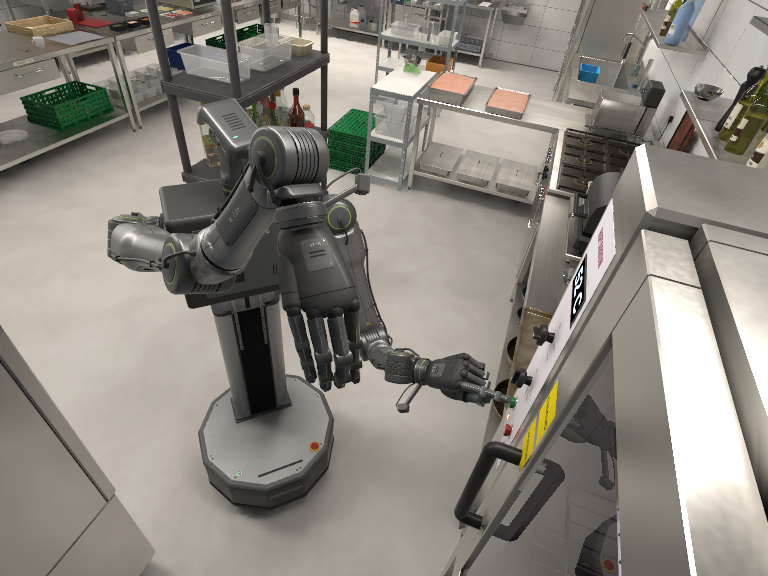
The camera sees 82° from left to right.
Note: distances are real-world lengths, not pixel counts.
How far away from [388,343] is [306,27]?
8932 millimetres

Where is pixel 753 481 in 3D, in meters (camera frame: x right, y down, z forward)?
(0.220, 0.115, 0.264)

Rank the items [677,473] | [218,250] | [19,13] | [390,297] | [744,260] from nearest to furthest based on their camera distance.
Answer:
[677,473] → [744,260] → [218,250] → [390,297] → [19,13]

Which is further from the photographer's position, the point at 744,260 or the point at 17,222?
the point at 17,222

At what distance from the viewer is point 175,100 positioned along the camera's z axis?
83.10 inches

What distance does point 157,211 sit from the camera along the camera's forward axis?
3573mm

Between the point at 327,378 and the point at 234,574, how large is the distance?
66.58 inches

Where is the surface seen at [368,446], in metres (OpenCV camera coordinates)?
(-0.078, 0.797, 2.233)

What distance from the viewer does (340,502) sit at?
6.621 feet

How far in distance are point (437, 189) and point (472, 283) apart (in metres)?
1.363

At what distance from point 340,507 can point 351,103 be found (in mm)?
5051

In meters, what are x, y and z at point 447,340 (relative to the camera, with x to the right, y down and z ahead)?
(0.403, 0.333, 2.818)

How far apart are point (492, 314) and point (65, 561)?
2.493 meters

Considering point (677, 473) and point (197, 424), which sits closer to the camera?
point (677, 473)

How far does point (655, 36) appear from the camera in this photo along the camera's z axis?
3.109 meters

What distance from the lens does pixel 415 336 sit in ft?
9.248

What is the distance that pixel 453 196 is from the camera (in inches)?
165.05

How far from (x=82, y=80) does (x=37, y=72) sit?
2.370 m

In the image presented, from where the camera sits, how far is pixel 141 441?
214.5cm

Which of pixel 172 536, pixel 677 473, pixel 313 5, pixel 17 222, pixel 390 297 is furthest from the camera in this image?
pixel 313 5

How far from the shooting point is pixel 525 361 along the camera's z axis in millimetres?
1648

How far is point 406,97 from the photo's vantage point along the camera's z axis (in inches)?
142.44

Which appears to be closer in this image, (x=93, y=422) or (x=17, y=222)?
(x=93, y=422)
